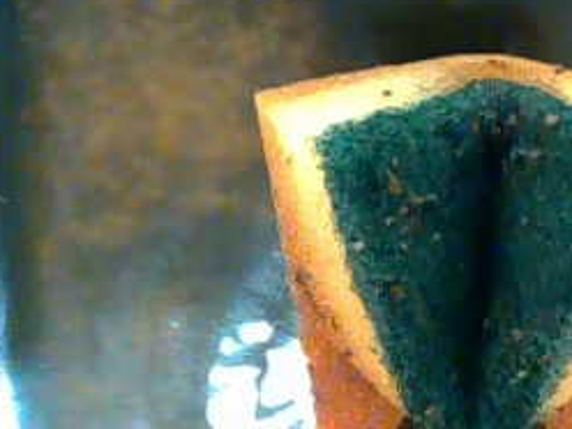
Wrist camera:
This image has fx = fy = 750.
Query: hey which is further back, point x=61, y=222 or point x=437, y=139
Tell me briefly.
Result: Point x=61, y=222 is further away.
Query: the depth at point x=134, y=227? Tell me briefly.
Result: I'd say 17.3cm.
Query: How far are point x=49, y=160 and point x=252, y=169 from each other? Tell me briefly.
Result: About 4.3cm apart.
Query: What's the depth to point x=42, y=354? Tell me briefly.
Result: Its depth is about 18.3cm.
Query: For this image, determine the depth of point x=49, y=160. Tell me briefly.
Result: About 17.4cm.
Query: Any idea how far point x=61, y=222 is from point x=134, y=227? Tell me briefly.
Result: roughly 1.6cm
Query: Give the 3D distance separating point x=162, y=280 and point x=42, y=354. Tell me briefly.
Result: ~3.2cm
